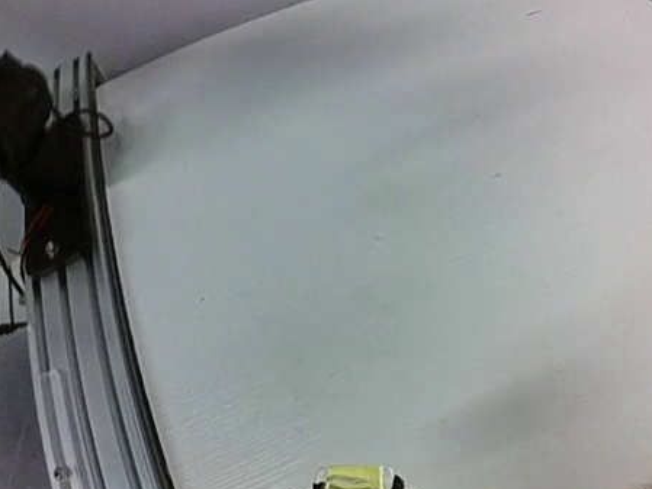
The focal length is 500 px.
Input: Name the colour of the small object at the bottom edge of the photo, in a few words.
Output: Yellow, with black at its sides
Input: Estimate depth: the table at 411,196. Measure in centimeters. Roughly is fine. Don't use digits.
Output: Forty-one centimetres.
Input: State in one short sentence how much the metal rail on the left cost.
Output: The photo can't show what the rail cost.
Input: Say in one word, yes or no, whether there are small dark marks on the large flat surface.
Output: Yes
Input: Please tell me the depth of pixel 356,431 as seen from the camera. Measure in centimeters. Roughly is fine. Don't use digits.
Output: Thirty-two centimetres.
